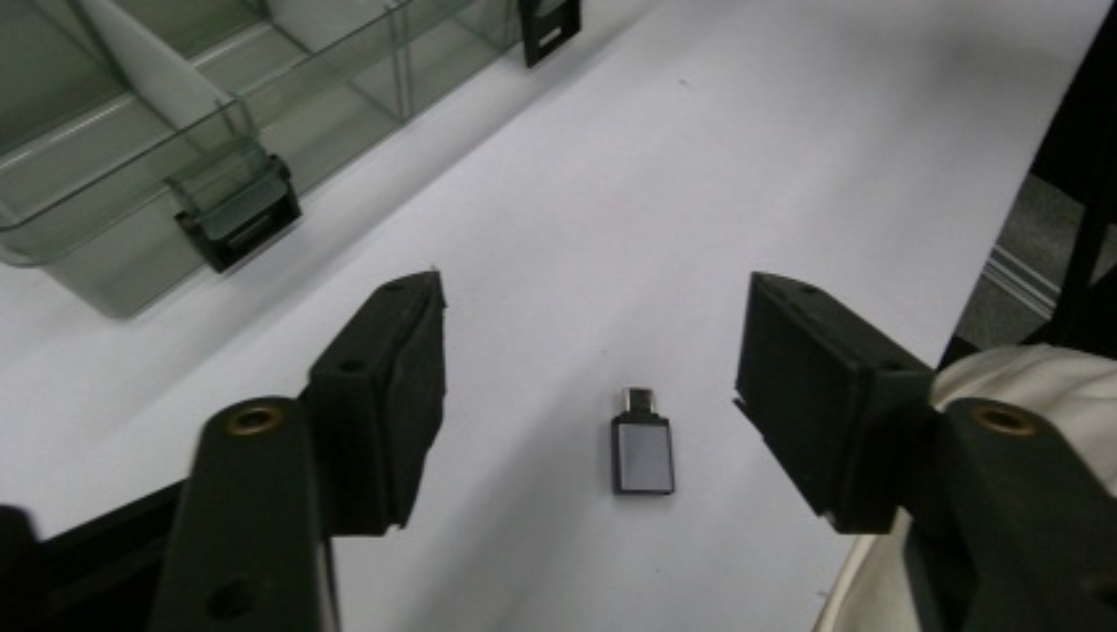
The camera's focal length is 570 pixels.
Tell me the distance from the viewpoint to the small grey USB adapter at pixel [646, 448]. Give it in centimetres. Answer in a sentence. In camera coordinates, the small grey USB adapter at pixel [646, 448] has a depth of 14.0 centimetres.
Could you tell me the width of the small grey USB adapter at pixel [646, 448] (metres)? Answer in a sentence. The breadth of the small grey USB adapter at pixel [646, 448] is about 0.014 metres.
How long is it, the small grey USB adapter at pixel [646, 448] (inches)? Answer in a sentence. At its longest, the small grey USB adapter at pixel [646, 448] measures roughly 1.0 inches.
